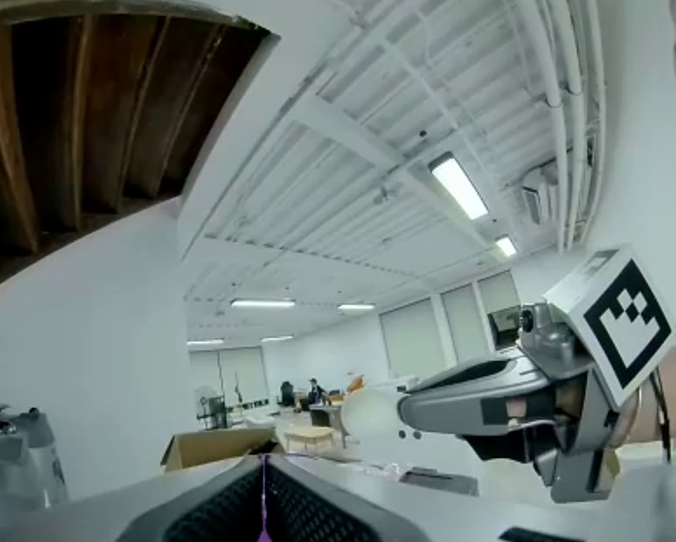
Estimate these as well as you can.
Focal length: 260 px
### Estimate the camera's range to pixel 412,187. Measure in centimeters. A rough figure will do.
Roughly 223 centimeters.

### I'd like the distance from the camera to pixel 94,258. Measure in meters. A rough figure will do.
1.09 meters, roughly.

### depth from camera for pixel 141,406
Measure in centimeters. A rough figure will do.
Somewhere near 104 centimeters.

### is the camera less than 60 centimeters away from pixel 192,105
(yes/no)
no

